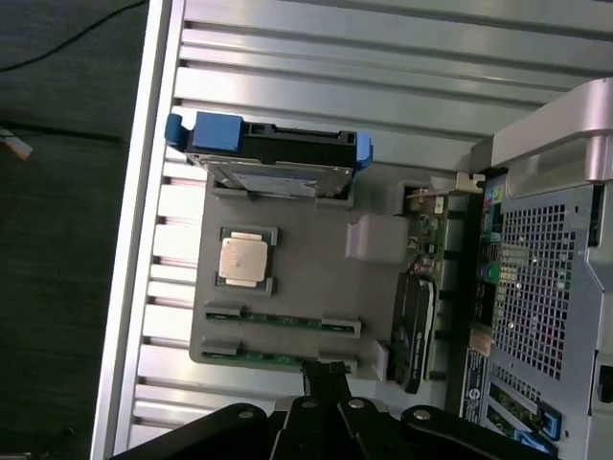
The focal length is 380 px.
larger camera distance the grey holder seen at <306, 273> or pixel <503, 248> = the grey holder seen at <306, 273>
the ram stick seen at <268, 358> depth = 0.352 m
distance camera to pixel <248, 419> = 0.096 m
